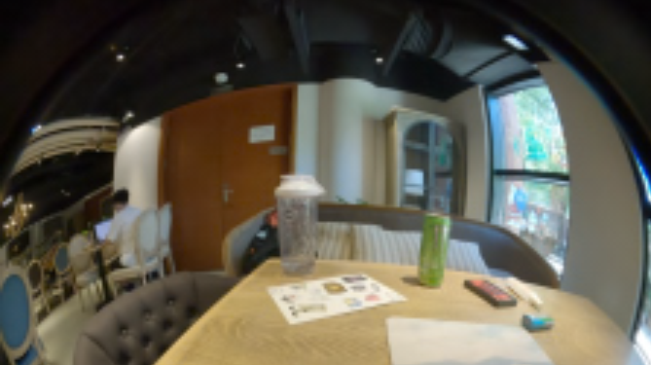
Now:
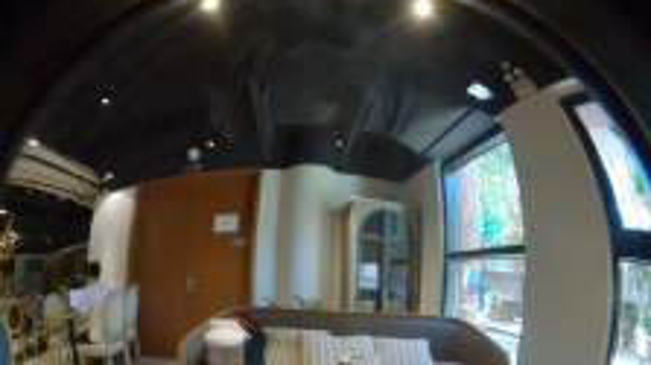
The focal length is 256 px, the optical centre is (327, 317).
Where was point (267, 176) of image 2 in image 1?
[303, 90]
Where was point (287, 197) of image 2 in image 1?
[326, 106]
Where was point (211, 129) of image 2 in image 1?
[241, 52]
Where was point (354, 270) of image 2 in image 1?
[399, 175]
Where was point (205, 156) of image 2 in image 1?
[235, 77]
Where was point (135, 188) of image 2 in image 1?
[160, 118]
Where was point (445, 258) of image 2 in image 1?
[491, 174]
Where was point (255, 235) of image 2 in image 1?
[294, 143]
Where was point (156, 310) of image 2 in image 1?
[191, 226]
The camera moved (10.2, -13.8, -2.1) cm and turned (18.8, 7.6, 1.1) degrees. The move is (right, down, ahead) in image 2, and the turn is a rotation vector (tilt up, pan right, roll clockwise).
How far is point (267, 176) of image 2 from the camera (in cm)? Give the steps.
Match in image 1: (303, 90)
Lens distortion: too large to triangulate
Depth ≈ 289.7 cm
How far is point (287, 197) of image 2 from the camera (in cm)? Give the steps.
Match in image 1: (326, 106)
Lens distortion: too large to triangulate
Depth ≈ 293.1 cm
